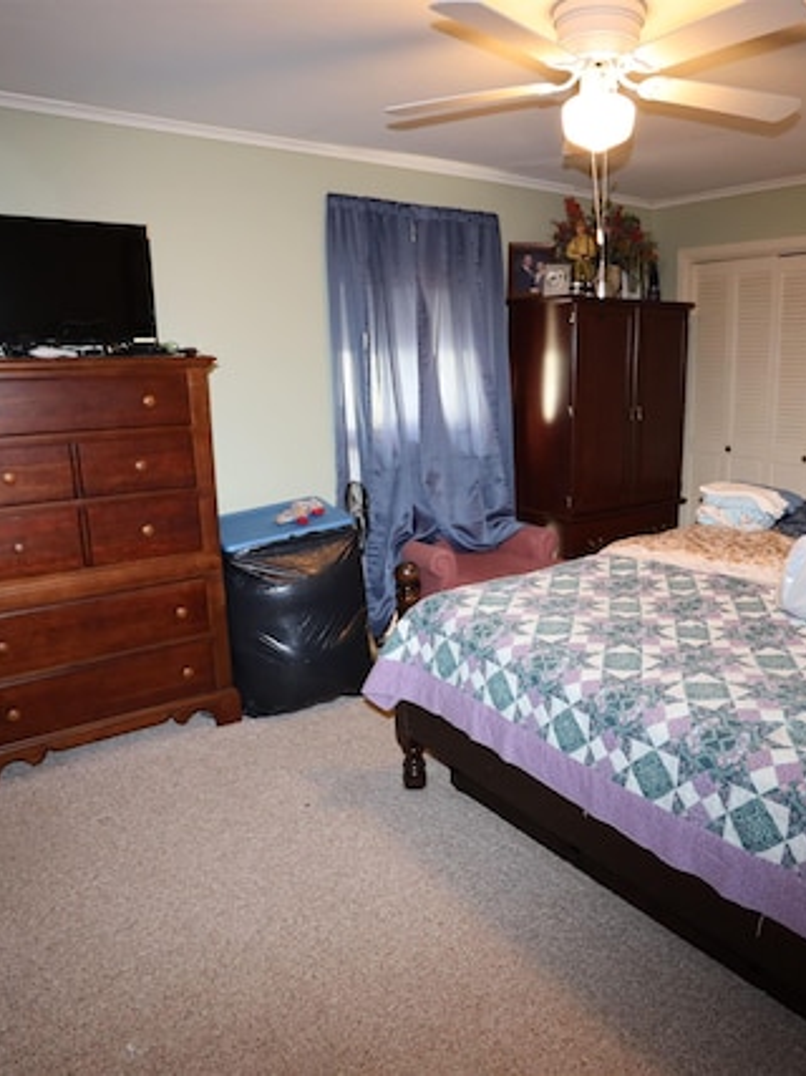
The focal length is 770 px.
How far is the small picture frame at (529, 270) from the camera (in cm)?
453.9
